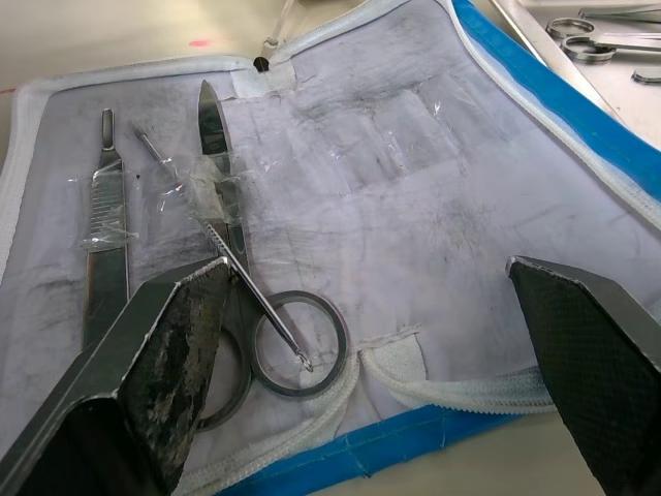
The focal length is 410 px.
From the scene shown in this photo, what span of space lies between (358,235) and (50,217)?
92 mm

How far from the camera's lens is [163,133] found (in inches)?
5.69

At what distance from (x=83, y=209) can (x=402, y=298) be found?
0.10m

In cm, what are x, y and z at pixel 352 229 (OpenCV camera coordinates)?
(0.6, -0.4, 11.6)

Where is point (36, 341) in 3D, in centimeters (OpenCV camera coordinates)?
(-7.1, 2.3, 9.6)

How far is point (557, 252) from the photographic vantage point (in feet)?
0.34

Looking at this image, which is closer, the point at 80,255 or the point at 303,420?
the point at 303,420

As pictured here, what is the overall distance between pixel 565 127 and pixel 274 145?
93mm

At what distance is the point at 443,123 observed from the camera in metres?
0.13

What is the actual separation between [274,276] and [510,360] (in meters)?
0.06

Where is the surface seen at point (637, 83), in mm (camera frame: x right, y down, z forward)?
(137, -72, 180)

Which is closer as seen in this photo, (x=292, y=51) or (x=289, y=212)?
(x=289, y=212)

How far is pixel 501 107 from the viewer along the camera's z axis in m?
0.14

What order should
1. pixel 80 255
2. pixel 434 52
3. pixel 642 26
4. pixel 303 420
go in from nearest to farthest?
1. pixel 303 420
2. pixel 80 255
3. pixel 434 52
4. pixel 642 26

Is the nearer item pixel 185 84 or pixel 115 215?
pixel 115 215

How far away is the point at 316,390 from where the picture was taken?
3.54 inches

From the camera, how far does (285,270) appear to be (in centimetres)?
10.9

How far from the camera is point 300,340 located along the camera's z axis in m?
0.10

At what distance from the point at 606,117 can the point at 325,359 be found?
10.8 centimetres

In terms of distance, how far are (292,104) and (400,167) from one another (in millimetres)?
53

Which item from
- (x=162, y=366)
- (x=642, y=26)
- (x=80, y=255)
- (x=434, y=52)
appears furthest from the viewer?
(x=642, y=26)

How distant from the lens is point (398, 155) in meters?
0.13

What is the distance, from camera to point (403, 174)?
0.12 metres
